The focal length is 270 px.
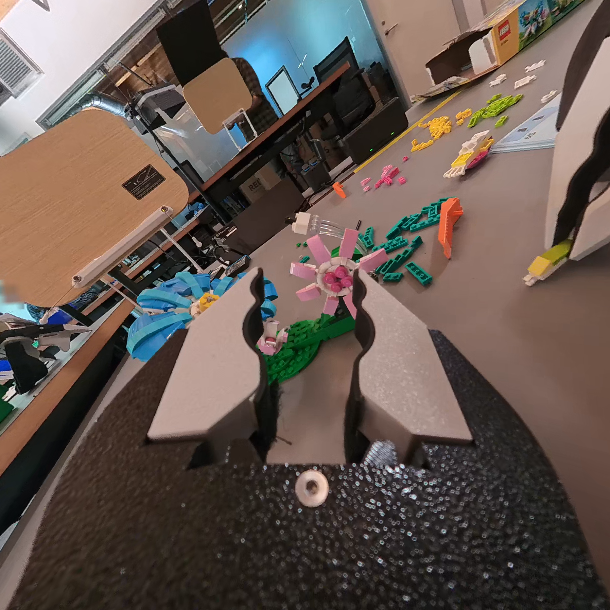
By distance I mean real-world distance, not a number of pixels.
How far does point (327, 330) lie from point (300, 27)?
4294mm

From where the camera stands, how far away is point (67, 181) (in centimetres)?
48.2

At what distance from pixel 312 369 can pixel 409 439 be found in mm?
156

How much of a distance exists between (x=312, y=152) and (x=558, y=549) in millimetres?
3503

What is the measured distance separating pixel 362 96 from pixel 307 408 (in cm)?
327.1

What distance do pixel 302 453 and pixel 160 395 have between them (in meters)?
0.124

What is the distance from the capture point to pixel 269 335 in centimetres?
22.2

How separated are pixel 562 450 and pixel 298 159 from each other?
9.367 ft

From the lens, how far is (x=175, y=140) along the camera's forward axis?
3.362 m

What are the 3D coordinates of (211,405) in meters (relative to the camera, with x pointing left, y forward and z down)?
(0.023, 0.069, 0.025)

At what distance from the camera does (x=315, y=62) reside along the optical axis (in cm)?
322.4

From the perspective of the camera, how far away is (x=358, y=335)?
4.37 inches

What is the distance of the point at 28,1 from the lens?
101.16 inches

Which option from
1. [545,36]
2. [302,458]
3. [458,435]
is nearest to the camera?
[458,435]

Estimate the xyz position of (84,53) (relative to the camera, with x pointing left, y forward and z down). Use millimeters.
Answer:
(2271, 2798, -2605)

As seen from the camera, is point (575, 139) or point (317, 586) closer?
point (317, 586)

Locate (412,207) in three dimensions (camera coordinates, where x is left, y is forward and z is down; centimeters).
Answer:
(-12.1, 30.2, -11.0)

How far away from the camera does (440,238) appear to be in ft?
0.684

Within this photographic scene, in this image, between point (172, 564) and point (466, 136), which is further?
point (466, 136)

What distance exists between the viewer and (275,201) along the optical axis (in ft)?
2.139

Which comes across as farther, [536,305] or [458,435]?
[536,305]

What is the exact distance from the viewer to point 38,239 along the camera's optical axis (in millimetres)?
460

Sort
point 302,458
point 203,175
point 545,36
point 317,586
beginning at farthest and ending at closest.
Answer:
point 203,175 → point 545,36 → point 302,458 → point 317,586
